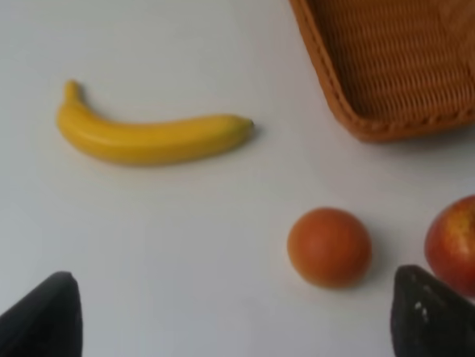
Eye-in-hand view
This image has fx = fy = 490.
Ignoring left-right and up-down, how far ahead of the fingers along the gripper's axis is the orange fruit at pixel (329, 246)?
The orange fruit at pixel (329, 246) is 21.6 cm ahead.

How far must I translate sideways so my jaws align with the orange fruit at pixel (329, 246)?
About 8.0 cm to the right.

